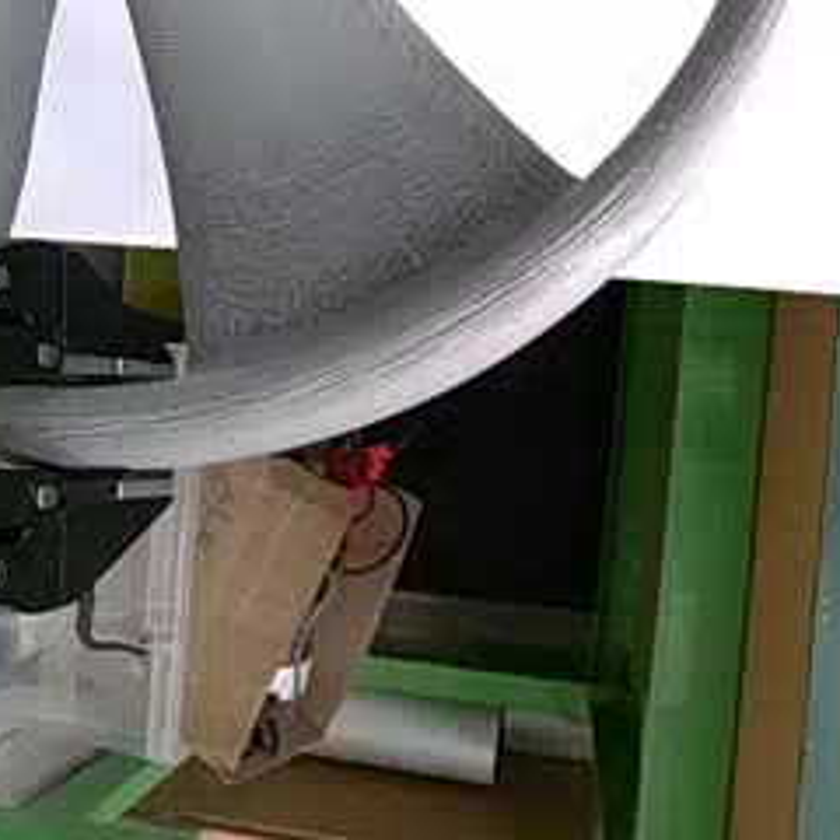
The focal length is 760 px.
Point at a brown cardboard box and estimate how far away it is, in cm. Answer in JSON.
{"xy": [278, 516], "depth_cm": 74.0}
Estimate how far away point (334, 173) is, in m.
0.140
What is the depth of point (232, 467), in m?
0.759
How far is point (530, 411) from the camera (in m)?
1.333
